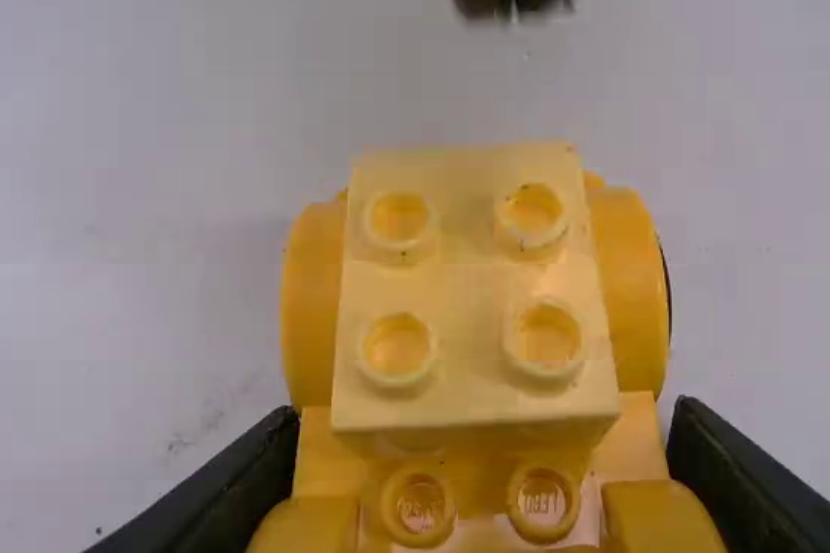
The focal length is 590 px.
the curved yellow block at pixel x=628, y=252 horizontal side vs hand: right
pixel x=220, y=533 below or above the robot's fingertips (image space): below
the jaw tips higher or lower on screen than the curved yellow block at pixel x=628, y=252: lower
